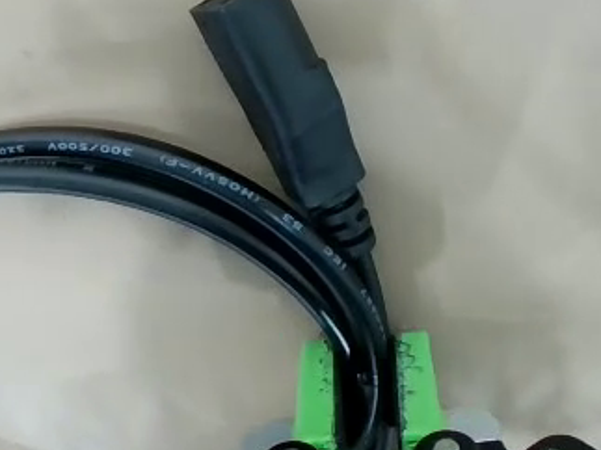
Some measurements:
Pixel x=412, y=2 or pixel x=203, y=255, which one's closer?
Answer: Pixel x=412, y=2.
Pixel x=56, y=88 or pixel x=192, y=326, which one's closer?
Answer: Pixel x=56, y=88.
From this vantage point, how far off is pixel x=508, y=231? I need it in centimeters.
Answer: Around 15.0 centimetres.
From where this photo was taken, how far away is pixel x=579, y=231? I need it in centimeters.
Answer: Around 15.0 centimetres.
How far is pixel x=579, y=231 located from pixel x=324, y=365? I need it in centimeters.
Answer: Around 6.8 centimetres.
From this vantage point, how far off is pixel x=324, y=365? I need it in centimeters.
Answer: Around 13.8 centimetres.
Using depth, how far is pixel x=412, y=2 from pixel x=56, y=88? I need it in centimeters.
Answer: Around 7.9 centimetres.
Next, the distance between pixel x=508, y=231 and pixel x=192, y=326. I need it in centimeters.
Answer: Around 7.9 centimetres.
